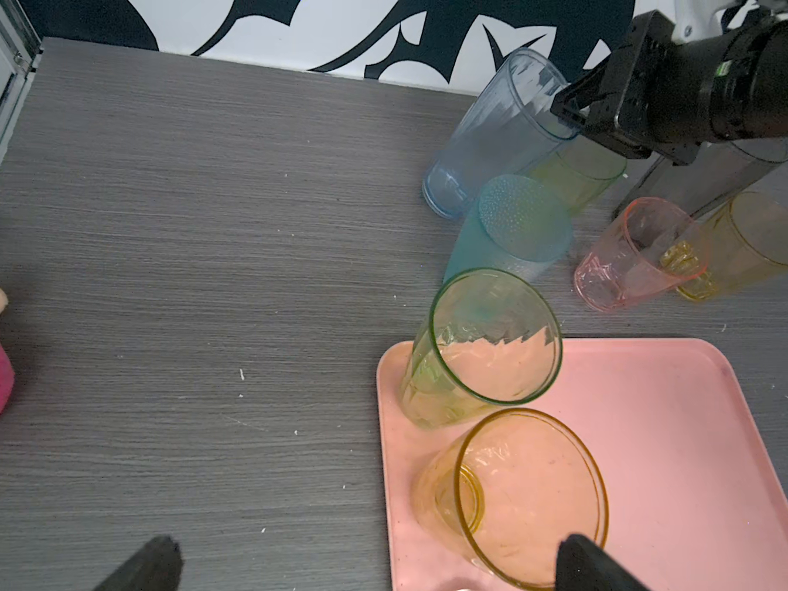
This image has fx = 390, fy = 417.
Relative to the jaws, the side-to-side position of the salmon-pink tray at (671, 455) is 0.30 meters right.
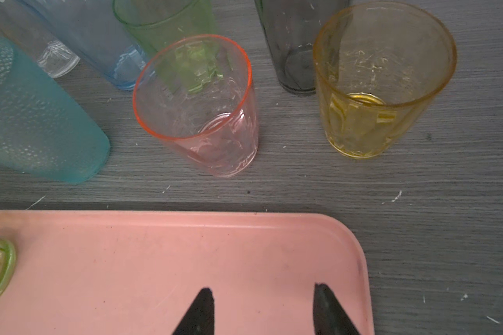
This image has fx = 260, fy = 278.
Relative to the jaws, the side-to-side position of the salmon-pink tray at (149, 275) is 0.09 meters left.
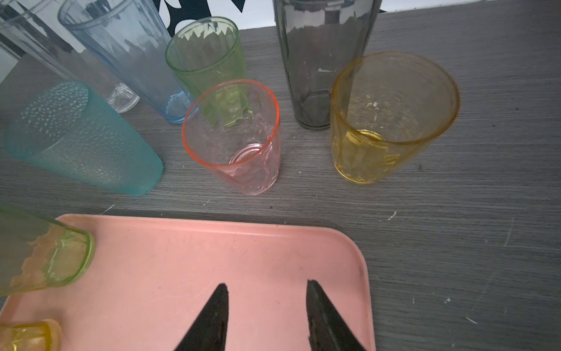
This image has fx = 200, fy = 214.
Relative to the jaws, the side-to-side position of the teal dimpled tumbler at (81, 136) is 0.15 meters left.
